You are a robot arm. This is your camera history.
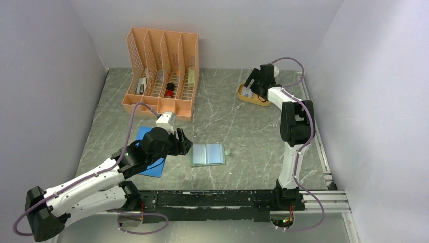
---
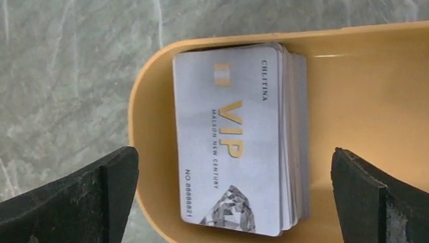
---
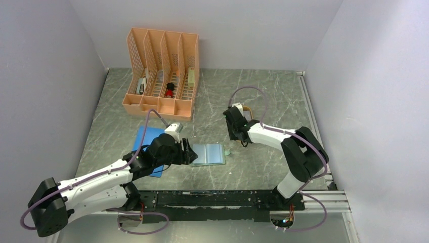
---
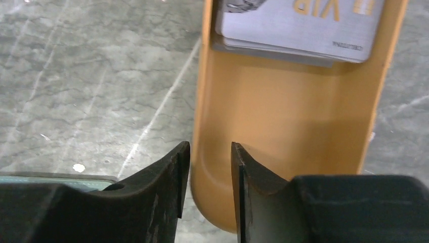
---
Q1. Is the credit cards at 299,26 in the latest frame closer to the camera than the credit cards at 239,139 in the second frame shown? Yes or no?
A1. yes

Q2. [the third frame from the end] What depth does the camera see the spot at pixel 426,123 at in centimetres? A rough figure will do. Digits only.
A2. 16

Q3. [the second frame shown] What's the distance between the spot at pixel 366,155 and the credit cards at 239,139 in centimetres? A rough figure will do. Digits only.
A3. 6

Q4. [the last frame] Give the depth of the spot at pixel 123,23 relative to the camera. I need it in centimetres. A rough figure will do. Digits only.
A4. 14

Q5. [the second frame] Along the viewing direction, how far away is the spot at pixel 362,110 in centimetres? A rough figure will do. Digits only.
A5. 18

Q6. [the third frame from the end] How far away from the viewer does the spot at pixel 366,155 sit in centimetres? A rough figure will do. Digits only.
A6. 18

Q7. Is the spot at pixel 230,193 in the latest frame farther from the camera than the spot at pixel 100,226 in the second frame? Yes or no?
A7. yes

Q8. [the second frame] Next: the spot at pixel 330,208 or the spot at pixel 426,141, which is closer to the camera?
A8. spot at pixel 426,141

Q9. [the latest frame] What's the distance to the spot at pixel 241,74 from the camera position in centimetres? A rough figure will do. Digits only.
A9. 15

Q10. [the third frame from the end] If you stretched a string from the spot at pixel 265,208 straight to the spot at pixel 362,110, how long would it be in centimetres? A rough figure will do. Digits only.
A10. 7

